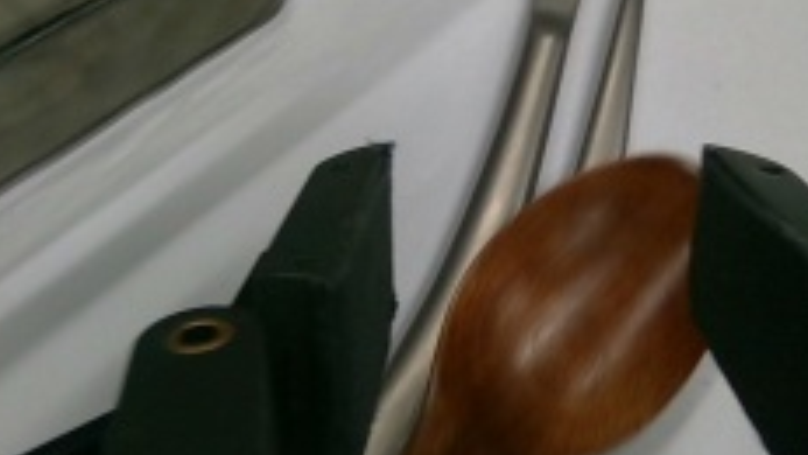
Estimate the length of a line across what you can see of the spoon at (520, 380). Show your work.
Actual size ~ 3.1 cm
Edges: (441, 339), (626, 436)
Apparent size = sqrt((626 - 441)**2 + (436 - 339)**2) = 209 px
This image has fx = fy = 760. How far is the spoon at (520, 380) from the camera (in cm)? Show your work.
Depth = focal length * actual size / apparent size = 760 * 3.1 / 209 = 11.3 cm
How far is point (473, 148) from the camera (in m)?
0.170
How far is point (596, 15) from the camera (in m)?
0.197
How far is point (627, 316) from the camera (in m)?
0.111
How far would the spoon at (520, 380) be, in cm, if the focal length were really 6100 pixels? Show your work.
Depth = focal length * actual size / apparent size = 6100 * 3.1 / 209 = 90.5 cm
